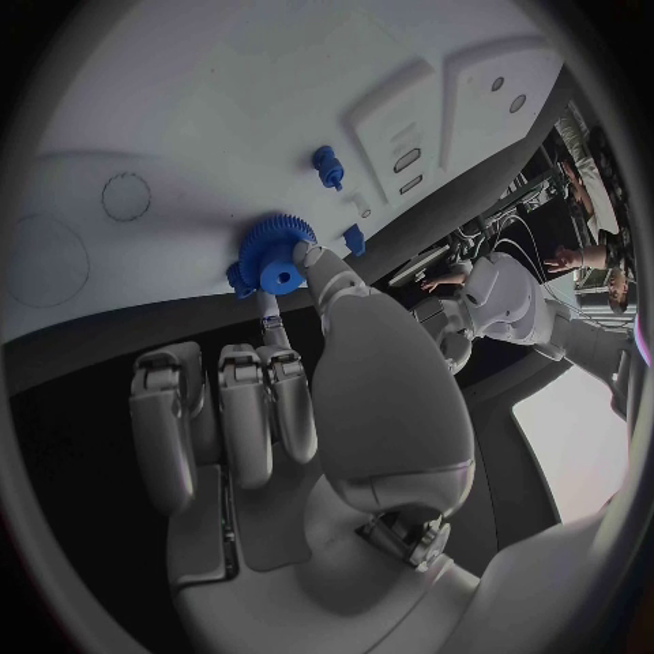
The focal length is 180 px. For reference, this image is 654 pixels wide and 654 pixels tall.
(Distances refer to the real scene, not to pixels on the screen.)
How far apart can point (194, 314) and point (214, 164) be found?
0.534ft

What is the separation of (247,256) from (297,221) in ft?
0.136

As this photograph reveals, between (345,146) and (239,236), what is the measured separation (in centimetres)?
8.5

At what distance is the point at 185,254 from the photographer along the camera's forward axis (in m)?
0.098

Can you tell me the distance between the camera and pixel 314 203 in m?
0.128

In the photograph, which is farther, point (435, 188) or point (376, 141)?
point (435, 188)

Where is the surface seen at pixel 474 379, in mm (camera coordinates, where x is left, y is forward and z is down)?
(-2402, 2236, 667)

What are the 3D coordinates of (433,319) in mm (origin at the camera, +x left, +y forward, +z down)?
(-164, 239, -8)

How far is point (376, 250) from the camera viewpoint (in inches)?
12.55

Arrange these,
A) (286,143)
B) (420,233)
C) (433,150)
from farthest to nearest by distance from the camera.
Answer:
1. (420,233)
2. (433,150)
3. (286,143)

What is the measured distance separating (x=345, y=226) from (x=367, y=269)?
24.1 centimetres

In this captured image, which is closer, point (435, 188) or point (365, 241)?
point (435, 188)

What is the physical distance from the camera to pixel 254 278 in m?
0.142

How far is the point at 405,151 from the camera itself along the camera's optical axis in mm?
97

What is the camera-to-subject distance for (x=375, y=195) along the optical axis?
0.150 meters

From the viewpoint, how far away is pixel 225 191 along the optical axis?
79 millimetres

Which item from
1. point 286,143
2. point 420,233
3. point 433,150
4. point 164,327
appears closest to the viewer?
point 286,143

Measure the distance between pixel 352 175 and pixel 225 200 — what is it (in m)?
0.087

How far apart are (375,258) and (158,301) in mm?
361

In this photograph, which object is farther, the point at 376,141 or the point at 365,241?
the point at 365,241

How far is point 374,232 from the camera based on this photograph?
23.1 centimetres

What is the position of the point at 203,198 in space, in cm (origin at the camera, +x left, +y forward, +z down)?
(6.1, 7.4, -5.3)

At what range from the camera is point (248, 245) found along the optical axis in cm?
11.5
